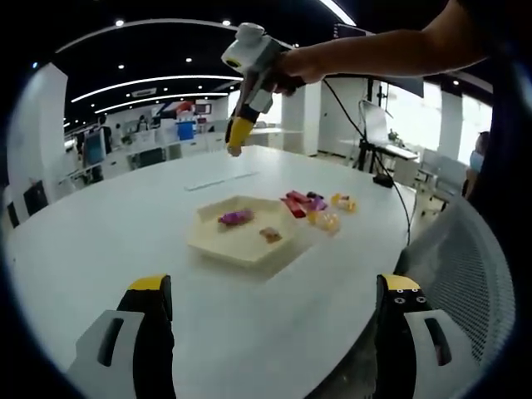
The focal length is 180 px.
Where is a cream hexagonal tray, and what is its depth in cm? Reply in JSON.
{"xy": [208, 241], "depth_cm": 30.4}
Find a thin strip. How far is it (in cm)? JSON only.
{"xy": [220, 179], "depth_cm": 62.6}
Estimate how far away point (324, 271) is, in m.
0.256
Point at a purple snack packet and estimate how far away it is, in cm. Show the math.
Position in the image: (235, 218)
Endpoints: (218, 222), (253, 214)
Size in the image = sqrt((253 - 218)**2 + (222 - 214)**2) = 36 px
Physical size ~ 7.8 cm
Distance from the camera = focal length * physical size / size in the image = 180 * 7.8 / 36 = 39.0 cm
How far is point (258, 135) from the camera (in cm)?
310.2
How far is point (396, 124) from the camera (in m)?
3.105
